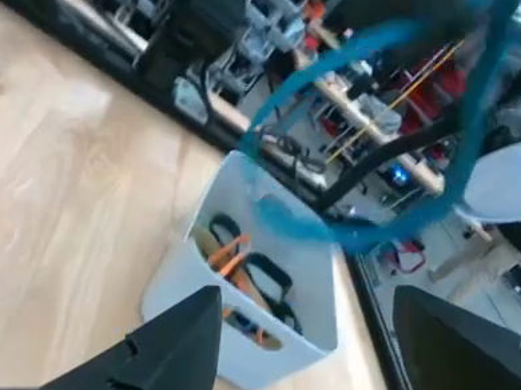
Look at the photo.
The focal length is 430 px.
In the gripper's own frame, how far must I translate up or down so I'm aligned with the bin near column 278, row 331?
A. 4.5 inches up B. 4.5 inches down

B

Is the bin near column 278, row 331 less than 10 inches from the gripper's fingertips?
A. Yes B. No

A

